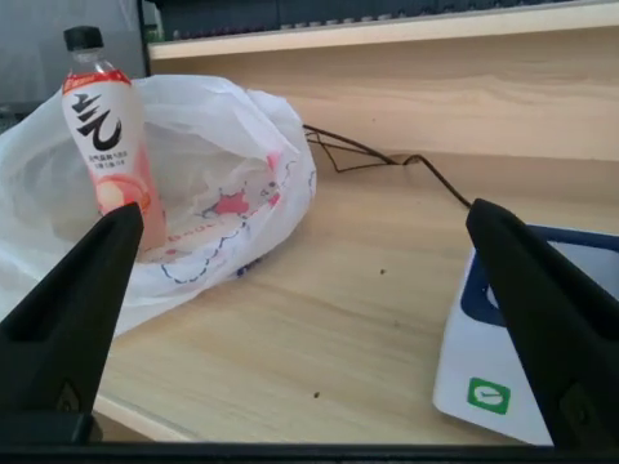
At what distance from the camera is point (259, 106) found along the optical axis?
0.470 meters

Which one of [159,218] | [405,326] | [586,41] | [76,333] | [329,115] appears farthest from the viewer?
[329,115]

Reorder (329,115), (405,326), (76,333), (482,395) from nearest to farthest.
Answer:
(76,333)
(482,395)
(405,326)
(329,115)

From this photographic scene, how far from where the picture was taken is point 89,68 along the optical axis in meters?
0.350

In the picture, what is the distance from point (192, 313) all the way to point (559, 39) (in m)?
0.502

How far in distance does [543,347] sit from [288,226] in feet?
1.025

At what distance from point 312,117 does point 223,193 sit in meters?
0.234

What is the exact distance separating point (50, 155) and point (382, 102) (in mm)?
434

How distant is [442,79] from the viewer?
0.573 m

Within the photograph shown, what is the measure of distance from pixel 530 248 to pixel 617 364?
0.035m

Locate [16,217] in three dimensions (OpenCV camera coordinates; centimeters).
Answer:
(-26.6, -1.3, 36.3)

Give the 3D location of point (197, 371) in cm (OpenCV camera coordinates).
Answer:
(-7.6, 9.5, 28.2)

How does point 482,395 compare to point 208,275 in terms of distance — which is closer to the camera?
point 482,395

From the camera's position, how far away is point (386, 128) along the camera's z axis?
633 millimetres

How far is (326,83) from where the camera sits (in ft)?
2.080

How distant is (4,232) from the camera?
34.0cm

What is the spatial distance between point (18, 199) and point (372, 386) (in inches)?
13.77

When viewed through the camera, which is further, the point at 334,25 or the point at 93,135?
the point at 334,25

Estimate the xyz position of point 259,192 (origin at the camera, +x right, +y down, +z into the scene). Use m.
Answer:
(-0.060, -0.046, 0.502)

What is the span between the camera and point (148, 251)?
424 mm

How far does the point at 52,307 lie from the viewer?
0.081 m

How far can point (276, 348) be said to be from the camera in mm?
297

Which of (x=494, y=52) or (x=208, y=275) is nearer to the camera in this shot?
(x=208, y=275)
